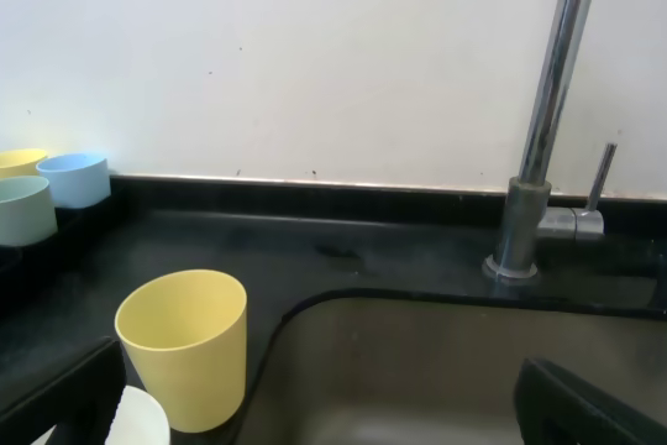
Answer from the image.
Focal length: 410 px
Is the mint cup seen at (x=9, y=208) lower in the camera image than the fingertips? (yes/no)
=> no
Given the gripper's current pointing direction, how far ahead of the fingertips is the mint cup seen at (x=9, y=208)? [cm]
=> 27.7 centimeters
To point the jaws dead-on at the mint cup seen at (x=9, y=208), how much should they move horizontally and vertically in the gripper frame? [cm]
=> left 30.8 centimeters, down 9.3 centimeters
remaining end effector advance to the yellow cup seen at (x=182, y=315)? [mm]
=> 145 millimeters
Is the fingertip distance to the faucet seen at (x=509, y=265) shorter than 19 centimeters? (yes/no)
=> no
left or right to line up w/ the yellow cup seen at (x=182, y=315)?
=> left
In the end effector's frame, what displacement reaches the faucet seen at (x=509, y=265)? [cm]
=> right 18.7 centimeters, down 15.1 centimeters, forward 27.4 centimeters
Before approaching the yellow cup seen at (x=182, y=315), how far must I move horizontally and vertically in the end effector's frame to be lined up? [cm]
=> left 9.8 centimeters, down 11.0 centimeters
